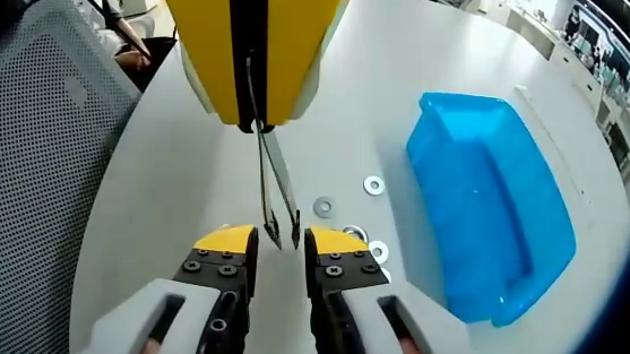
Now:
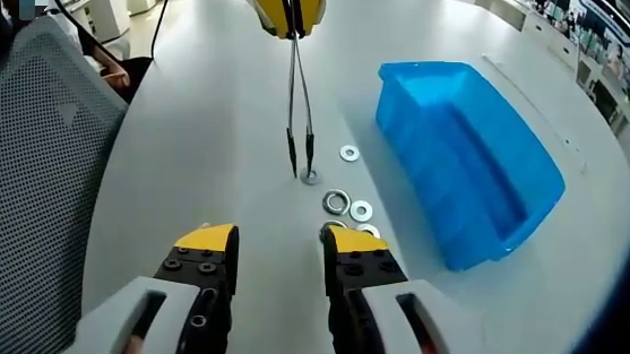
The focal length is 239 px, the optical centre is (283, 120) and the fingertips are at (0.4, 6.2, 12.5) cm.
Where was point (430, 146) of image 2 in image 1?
[457, 188]
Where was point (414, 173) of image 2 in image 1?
[437, 217]
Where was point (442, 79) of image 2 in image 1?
[480, 115]
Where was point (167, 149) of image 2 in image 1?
[176, 153]
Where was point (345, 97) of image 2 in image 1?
[376, 120]
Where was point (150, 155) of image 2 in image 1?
[157, 156]
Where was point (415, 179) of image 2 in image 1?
[437, 224]
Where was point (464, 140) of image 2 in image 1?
[491, 186]
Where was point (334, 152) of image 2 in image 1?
[358, 182]
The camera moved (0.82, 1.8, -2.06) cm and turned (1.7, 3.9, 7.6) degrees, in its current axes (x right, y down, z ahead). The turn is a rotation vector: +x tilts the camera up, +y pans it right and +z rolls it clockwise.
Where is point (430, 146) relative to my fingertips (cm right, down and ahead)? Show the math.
Same point in image 1: (457, 188)
Lens distortion: too large to triangulate
Estimated depth ≈ 13.2 cm
Right of the camera ≈ 9.4 cm
Down from the camera ≈ 1.7 cm
Offset = (right, down, depth) - fingertips = (9.4, 1.7, 13.2) - (0.4, 6.2, 12.5) = (9.0, -4.5, 0.7) cm
Between the fingers? no
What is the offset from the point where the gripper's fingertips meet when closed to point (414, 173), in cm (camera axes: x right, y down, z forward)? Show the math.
Same point in image 1: (437, 217)
Lens distortion: too large to triangulate
Estimated depth ≈ 15.2 cm
Right of the camera ≈ 9.5 cm
Down from the camera ≈ 3.8 cm
Offset = (right, down, depth) - fingertips = (9.5, 3.8, 15.2) - (0.4, 6.2, 12.5) = (9.1, -2.4, 2.7) cm
Between the fingers? no
